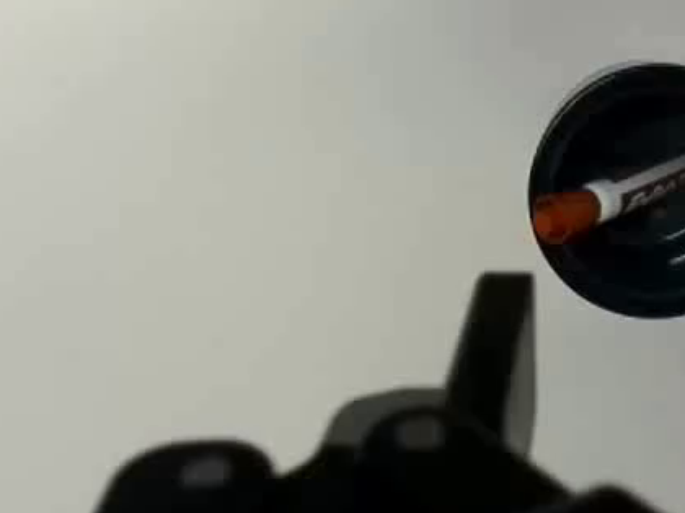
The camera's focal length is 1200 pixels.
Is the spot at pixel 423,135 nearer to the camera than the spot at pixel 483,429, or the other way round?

the spot at pixel 483,429

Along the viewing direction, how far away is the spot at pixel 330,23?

22.3 inches

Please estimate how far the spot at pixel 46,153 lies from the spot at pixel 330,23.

5.7 inches

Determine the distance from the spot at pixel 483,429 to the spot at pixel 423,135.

17.9 inches

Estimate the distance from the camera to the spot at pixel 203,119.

23.1 inches

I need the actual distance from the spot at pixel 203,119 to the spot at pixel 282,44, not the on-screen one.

2.0 inches

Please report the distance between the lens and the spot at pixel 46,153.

23.7 inches

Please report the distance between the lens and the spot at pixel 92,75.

23.3 inches

